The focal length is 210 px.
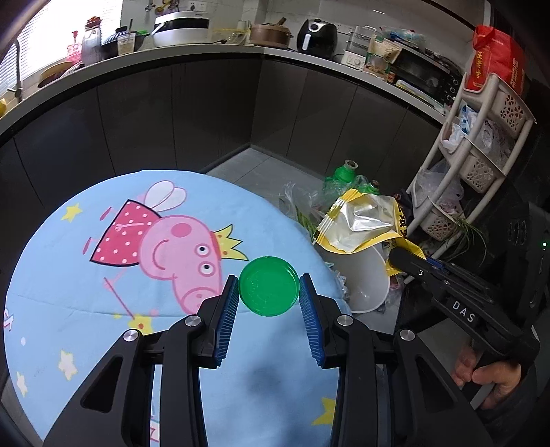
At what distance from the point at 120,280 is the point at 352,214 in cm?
27.6

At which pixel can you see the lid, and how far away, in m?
(268, 290), 0.123 m

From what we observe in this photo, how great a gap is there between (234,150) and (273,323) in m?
1.381

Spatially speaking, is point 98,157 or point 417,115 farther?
point 417,115

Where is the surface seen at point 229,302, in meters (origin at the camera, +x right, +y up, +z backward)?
(-0.020, -0.034, -0.096)

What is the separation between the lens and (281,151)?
4.681ft

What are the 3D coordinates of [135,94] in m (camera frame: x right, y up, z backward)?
(-0.503, 0.512, -0.543)

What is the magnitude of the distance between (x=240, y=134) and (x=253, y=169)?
272mm

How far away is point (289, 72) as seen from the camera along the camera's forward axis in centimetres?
100.1

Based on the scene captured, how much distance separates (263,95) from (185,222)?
126.7 cm

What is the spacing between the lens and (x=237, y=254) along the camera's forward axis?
27.0cm

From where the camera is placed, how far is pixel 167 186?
0.328 metres

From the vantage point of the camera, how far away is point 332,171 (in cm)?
131.4

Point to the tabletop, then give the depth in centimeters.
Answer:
[103,275], 21.1 centimeters

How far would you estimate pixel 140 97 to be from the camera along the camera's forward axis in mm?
574

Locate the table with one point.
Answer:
(68, 275)

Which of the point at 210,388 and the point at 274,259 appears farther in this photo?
the point at 210,388

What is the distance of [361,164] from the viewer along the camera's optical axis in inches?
45.96

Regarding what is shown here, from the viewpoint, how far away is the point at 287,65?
977 mm

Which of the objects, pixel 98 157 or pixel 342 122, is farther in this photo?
pixel 342 122
